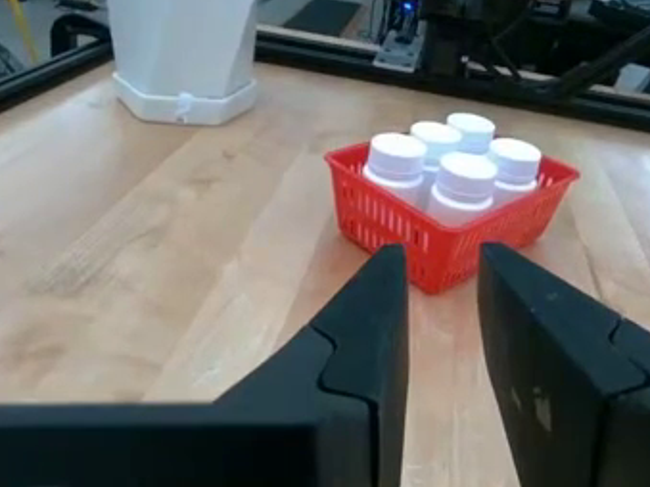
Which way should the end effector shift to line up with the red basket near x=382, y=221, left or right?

That's left.

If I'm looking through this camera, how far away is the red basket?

The red basket sits about 38.5 centimeters away.

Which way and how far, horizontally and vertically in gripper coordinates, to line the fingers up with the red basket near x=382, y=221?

The gripper should go 1.0 centimeters to the left and 11.5 centimeters down.

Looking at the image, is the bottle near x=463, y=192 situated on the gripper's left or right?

I'd say right.

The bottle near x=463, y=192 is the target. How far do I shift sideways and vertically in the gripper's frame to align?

In the gripper's frame, pointing the fingers straight at the bottle near x=463, y=192 calls for a shift of 3.8 centimeters to the right and 9.6 centimeters down.

